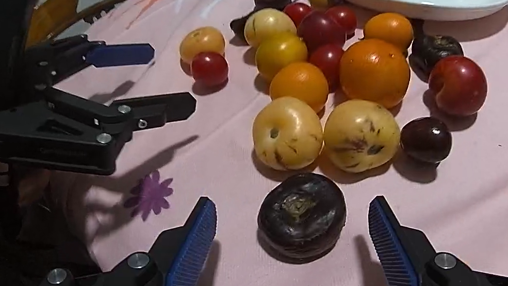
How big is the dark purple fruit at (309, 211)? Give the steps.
Actual size ≈ 4.2 cm
Endpoints: (273, 248), (336, 184)
Apparent size = √((336 - 273)² + (248 - 184)²) = 90 px
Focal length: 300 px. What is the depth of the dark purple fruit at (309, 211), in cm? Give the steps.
Distance = focal length · actual size / apparent size = 300 · 4.2 / 90 = 14.0 cm
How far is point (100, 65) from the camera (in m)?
0.20
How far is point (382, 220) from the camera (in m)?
0.10
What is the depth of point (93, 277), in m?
0.07
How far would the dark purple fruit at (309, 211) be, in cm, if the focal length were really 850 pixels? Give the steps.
Distance = focal length · actual size / apparent size = 850 · 4.2 / 90 = 39.7 cm
